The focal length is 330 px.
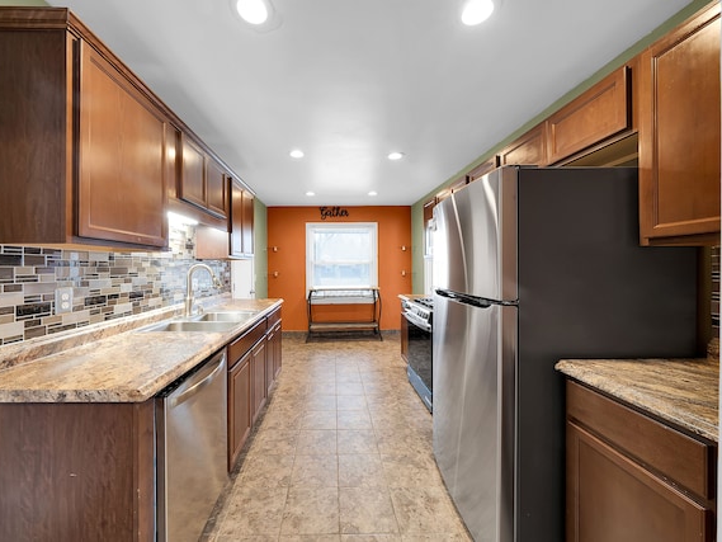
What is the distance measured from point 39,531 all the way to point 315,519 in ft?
3.65

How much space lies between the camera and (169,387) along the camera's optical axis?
1.20 meters

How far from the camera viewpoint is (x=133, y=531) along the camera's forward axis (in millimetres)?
1016

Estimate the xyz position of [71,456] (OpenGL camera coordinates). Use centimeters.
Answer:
(-92, -59, -101)

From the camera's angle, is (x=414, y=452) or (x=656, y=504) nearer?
(x=656, y=504)

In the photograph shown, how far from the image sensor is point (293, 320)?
5813 mm

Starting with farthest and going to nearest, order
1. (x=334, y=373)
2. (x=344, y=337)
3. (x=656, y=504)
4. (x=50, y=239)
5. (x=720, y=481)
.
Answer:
(x=344, y=337), (x=334, y=373), (x=50, y=239), (x=656, y=504), (x=720, y=481)

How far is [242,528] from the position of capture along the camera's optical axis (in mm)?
1599

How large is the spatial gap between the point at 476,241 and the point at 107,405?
1.51 metres

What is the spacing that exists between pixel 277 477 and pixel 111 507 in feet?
3.66

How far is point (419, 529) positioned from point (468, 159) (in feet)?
10.0

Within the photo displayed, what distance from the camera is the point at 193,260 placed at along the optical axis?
2.91 m

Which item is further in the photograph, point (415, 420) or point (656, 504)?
point (415, 420)

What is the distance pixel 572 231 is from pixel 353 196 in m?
4.02

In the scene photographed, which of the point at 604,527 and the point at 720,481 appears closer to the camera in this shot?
the point at 720,481

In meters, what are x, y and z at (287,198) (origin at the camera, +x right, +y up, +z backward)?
(-1.17, 1.14, -5.14)

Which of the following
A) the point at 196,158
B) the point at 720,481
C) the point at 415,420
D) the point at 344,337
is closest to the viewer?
the point at 720,481

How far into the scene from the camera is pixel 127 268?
6.51 feet

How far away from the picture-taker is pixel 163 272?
2.41 meters

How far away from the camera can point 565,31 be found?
153cm

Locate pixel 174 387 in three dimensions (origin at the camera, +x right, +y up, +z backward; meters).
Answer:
(-0.71, -0.44, -1.22)

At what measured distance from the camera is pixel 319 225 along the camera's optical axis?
5862mm

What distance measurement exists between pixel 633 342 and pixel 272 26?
2001 mm
